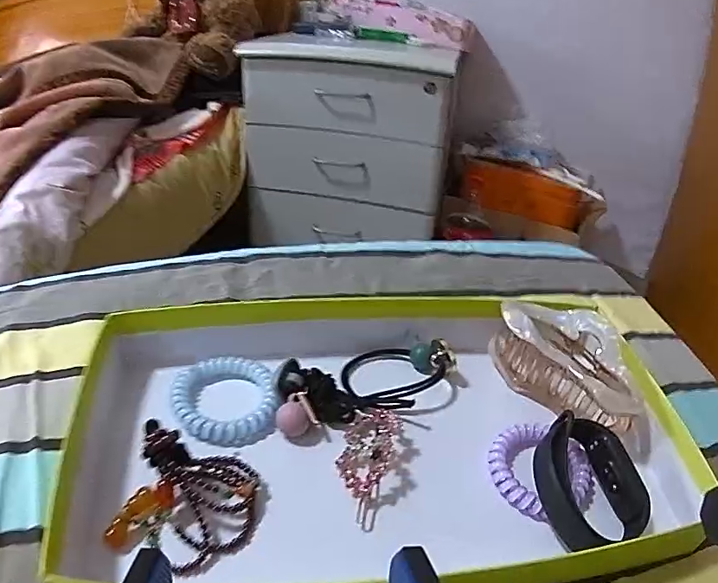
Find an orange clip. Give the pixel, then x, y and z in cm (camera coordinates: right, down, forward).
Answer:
(138, 515), at (-8.5, 8.4, 17.9)

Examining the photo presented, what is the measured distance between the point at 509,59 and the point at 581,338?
1.196 metres

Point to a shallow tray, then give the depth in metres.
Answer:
(79, 495), 0.172 metres

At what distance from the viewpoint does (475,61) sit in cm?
126.0

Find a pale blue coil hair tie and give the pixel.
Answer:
(223, 401)

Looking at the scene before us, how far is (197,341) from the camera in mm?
261

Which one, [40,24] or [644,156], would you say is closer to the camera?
[644,156]

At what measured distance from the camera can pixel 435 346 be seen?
27.3 cm

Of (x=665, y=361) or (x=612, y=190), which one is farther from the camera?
(x=612, y=190)

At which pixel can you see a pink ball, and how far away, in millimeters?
(294, 419), 223 millimeters

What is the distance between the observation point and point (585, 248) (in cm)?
142.8

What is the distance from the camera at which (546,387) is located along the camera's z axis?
0.844ft

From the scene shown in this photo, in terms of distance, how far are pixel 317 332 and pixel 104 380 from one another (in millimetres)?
110

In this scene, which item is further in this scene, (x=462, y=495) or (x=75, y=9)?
(x=75, y=9)

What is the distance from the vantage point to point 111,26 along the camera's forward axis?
134.8 centimetres

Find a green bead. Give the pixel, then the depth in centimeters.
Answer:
(423, 357), 27.2 centimeters

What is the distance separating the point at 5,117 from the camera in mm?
834

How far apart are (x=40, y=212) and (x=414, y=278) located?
0.473m

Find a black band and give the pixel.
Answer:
(601, 490)

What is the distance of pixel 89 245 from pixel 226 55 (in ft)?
1.646

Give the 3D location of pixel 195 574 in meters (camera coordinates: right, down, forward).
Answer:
(-0.058, 0.101, 0.166)

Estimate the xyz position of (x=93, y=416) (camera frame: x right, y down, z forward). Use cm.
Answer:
(-11.4, 5.1, 20.5)

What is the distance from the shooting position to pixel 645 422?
249 millimetres
